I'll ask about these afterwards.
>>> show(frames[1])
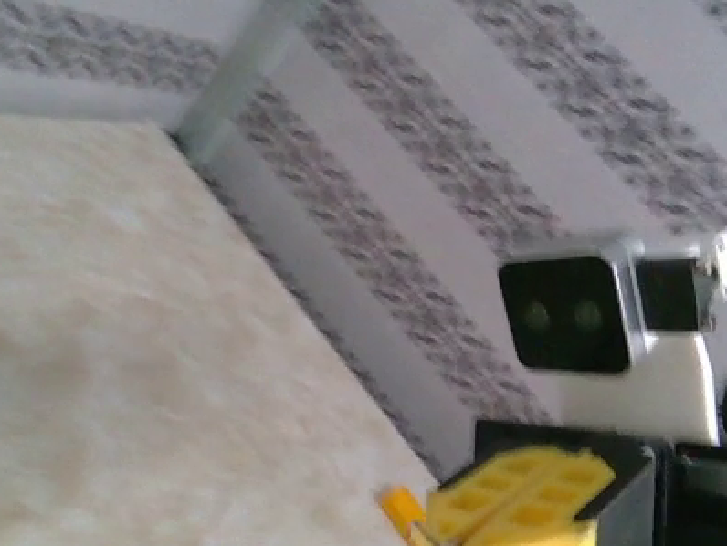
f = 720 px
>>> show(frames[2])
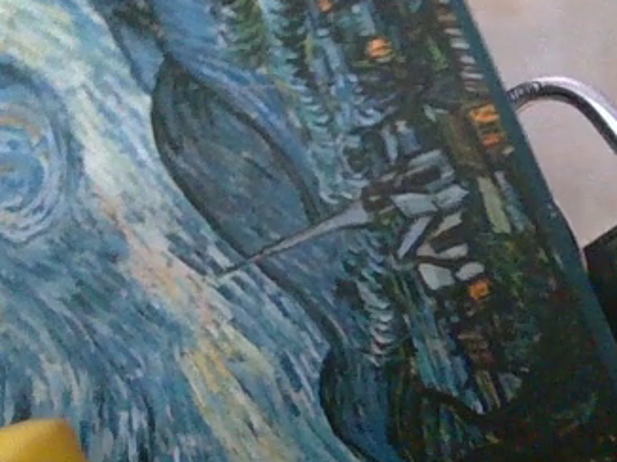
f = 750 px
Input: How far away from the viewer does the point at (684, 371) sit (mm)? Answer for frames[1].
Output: The camera sees the point at (684, 371) at a depth of 224 mm.
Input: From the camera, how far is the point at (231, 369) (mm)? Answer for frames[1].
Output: Relative to the camera, the point at (231, 369) sits at a depth of 611 mm.
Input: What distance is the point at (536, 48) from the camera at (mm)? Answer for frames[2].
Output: Looking through the camera, the point at (536, 48) is about 176 mm away.
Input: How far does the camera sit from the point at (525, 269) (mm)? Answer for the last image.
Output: From where the picture was taken, the point at (525, 269) is about 100 mm away.
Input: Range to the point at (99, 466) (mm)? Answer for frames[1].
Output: The point at (99, 466) sits 457 mm from the camera.
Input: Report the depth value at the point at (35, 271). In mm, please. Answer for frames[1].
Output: The point at (35, 271) appears at a camera distance of 539 mm.
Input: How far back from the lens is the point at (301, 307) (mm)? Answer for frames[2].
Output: Relative to the camera, the point at (301, 307) sits at a depth of 93 mm.
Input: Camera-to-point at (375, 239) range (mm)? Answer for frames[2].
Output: The estimated depth of the point at (375, 239) from the camera is 96 mm.
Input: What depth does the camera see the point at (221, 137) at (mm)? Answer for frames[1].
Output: Measured from the camera, the point at (221, 137) is 870 mm away.
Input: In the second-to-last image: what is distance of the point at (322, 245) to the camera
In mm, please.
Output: The point at (322, 245) has a depth from the camera of 819 mm.
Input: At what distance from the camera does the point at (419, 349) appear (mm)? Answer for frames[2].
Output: The point at (419, 349) appears at a camera distance of 99 mm.
